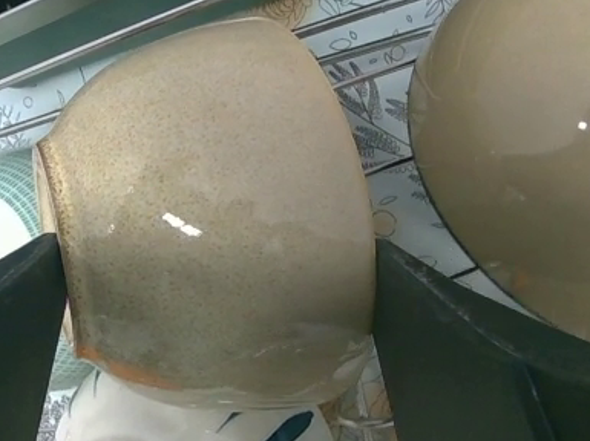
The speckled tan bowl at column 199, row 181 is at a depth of 12.8 cm.
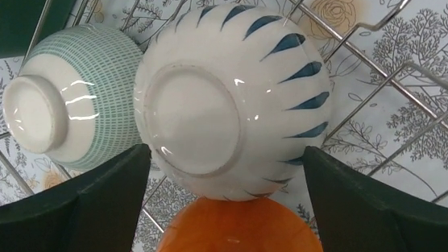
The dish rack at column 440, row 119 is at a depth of 17.3 cm.
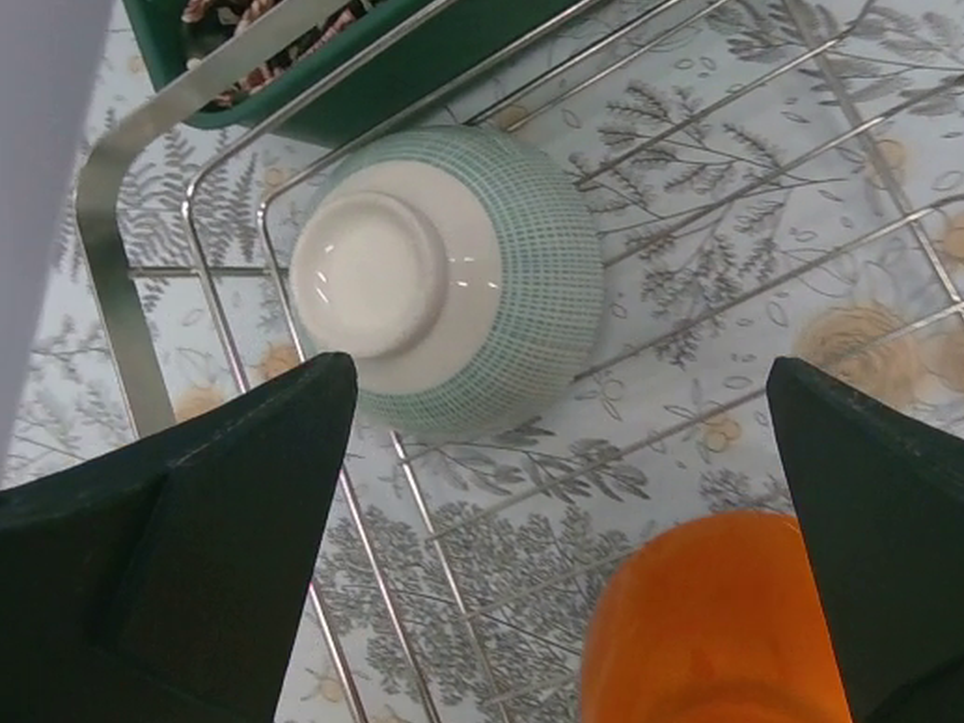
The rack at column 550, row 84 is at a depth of 28.7 cm.
